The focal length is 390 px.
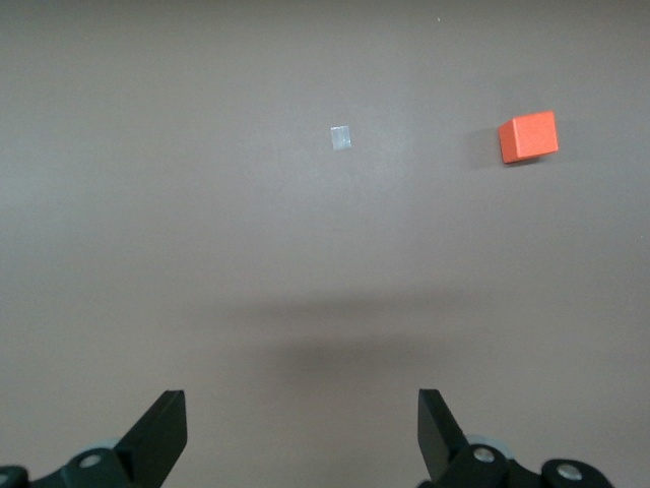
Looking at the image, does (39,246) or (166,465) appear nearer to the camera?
(166,465)

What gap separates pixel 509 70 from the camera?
51.5cm

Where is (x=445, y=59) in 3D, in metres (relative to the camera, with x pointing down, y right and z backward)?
(-0.251, 0.155, -0.519)

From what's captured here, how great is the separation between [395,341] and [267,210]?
253 mm

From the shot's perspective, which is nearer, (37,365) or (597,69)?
(597,69)

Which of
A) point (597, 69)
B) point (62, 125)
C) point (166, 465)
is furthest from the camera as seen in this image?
point (62, 125)

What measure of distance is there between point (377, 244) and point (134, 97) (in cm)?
39.6

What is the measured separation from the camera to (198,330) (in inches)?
22.15

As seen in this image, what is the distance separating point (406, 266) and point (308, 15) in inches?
14.33

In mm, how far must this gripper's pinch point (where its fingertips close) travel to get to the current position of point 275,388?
426

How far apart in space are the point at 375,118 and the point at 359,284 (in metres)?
0.23

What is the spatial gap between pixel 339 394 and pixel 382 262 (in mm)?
197

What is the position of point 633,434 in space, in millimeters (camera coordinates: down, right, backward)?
(255, 419, -537)

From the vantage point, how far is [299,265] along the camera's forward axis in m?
0.55

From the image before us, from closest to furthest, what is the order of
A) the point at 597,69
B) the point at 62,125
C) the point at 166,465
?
1. the point at 166,465
2. the point at 597,69
3. the point at 62,125

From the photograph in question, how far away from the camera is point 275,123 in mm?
537

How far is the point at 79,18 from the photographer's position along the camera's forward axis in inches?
21.38

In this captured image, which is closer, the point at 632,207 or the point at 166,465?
the point at 166,465

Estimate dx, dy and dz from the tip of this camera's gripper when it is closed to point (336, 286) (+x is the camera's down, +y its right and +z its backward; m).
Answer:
(-0.010, 0.022, -0.383)

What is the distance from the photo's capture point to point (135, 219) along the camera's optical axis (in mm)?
557

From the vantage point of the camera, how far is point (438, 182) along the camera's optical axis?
53.0cm

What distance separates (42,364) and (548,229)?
0.75m

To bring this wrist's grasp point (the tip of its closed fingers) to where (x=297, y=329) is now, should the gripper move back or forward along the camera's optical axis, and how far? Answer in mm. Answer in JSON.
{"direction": "forward", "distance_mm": 390}

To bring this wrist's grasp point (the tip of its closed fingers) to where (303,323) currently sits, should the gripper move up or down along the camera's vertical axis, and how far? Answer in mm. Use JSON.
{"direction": "down", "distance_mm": 43}

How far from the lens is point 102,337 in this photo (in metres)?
0.57

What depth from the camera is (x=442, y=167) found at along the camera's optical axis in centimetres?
52.9

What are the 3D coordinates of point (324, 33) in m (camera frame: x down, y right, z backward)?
(-0.289, -0.005, -0.526)
